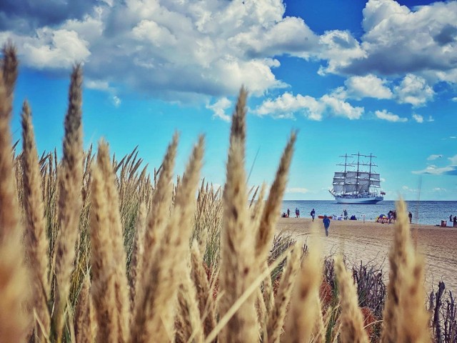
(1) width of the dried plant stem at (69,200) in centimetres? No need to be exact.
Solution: 2
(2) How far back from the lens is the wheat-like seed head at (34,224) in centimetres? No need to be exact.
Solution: 55
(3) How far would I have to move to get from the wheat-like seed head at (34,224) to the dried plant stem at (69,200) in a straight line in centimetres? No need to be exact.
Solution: 4
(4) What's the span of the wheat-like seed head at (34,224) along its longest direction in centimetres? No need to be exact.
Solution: 21
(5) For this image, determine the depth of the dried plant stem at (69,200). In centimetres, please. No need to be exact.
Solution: 55
